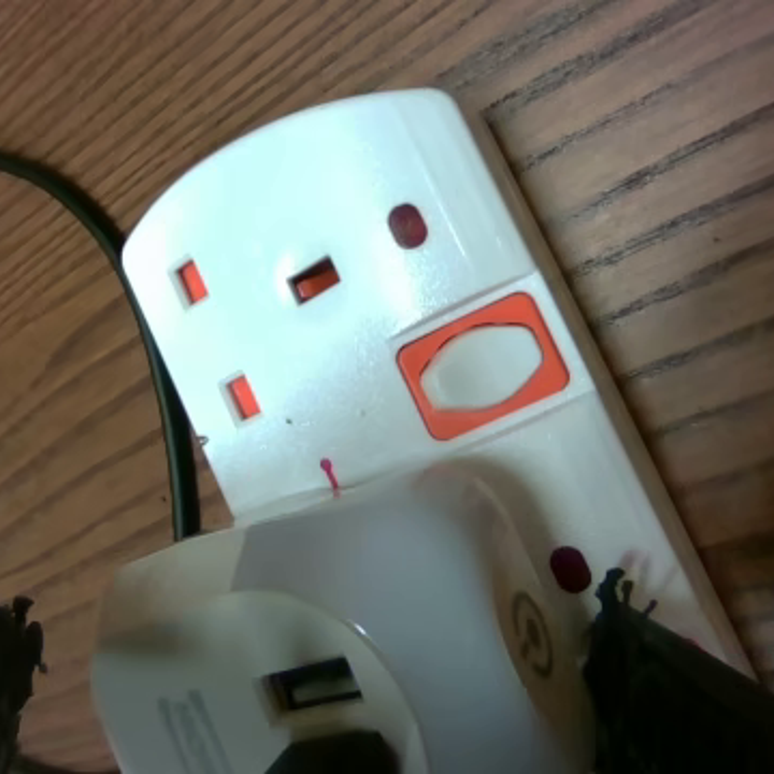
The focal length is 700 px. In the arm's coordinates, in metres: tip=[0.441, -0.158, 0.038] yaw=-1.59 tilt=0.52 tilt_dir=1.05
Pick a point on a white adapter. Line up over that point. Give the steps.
White adapter: at (347, 282)
Going straight down, the gripper lands at: (313, 639)
Offset right in the picture ≈ -0.006 m, ignoring height (the point only appears right of the landing spot because of the viewpoint)
Offset up in the picture ≈ 0.047 m
Picture right, in the arm's axes = (cos(yaw), sin(yaw)) = (cos(-1.59), sin(-1.59)) = (-0.019, -1.000)
Picture up, in the arm's axes = (-sin(yaw), cos(yaw)) = (1.000, -0.019)
Move = offset right * picture right + offset up * picture up = -0.006 * (-0.019, -1.000) + 0.047 * (1.000, -0.019) = (0.047, 0.005) m
Goal = tip + move = (0.441, -0.158) + (0.047, 0.005) = (0.488, -0.153) m
Distance to move = sqrt(0.047^2 + 0.005^2) = 0.047 m
Lined up before moving (within 0.02 m)? 0.047 >= 0.02, so no
